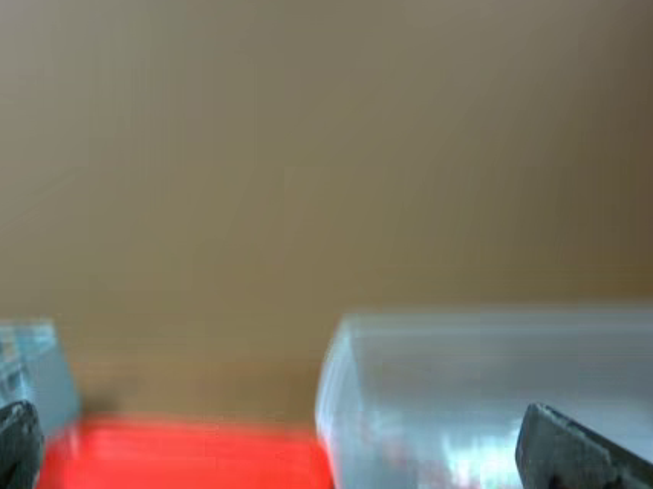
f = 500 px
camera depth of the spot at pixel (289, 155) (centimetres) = 60
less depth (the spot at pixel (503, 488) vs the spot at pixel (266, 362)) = spot at pixel (503, 488)
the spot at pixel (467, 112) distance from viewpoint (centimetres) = 57
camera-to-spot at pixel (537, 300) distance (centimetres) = 62
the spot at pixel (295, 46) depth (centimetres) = 57
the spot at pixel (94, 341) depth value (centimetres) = 69
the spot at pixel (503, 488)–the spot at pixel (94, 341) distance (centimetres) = 57
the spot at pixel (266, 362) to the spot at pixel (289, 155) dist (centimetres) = 27
